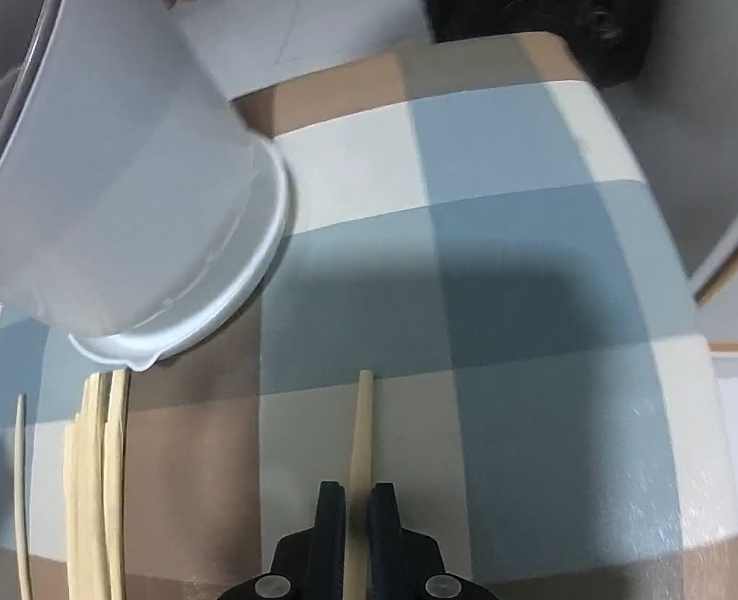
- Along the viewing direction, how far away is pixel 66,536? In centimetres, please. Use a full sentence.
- The camera sees pixel 66,536 at a depth of 13.6 centimetres.
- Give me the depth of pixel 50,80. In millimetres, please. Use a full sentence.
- Seen from the camera, pixel 50,80 lies at a depth of 72 millimetres.
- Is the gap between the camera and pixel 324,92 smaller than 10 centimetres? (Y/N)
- N.
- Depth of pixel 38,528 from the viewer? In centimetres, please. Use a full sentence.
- Pixel 38,528 sits 14.0 centimetres from the camera.
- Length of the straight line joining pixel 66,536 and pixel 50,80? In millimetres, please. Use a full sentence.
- Going straight from pixel 66,536 to pixel 50,80 covers 167 millimetres.
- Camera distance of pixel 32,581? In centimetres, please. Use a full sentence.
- From the lens, pixel 32,581 is about 13.0 centimetres away.
